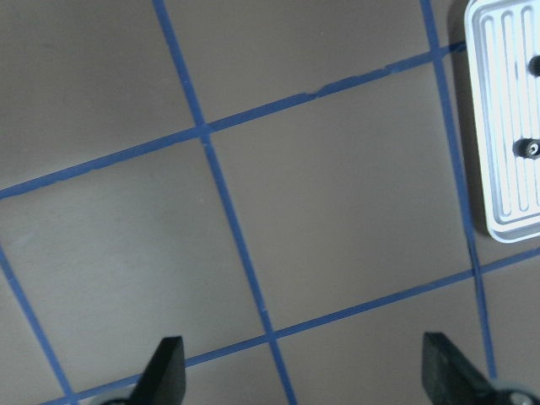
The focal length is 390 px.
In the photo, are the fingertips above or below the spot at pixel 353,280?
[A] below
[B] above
[A]
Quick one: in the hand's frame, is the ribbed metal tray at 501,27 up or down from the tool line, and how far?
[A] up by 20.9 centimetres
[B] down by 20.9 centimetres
[A]
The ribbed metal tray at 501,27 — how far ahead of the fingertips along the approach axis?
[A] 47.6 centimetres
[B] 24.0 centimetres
[B]
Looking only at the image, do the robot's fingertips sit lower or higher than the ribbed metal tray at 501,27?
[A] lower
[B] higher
[A]
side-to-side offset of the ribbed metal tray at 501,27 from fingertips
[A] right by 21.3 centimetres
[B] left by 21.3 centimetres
[A]
